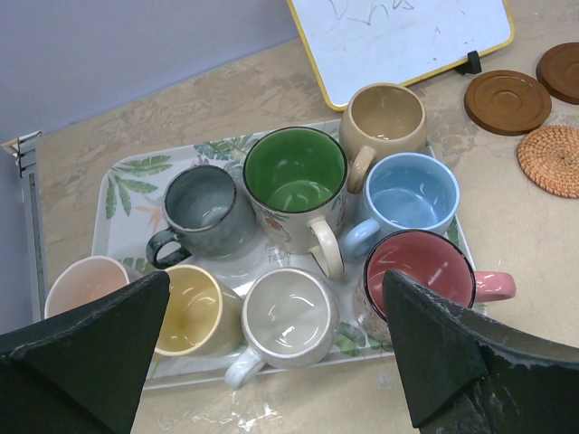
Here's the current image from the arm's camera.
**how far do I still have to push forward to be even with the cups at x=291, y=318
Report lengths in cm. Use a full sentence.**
For the fingertips to be even with the cups at x=291, y=318, the arm must advance 9.8 centimetres.

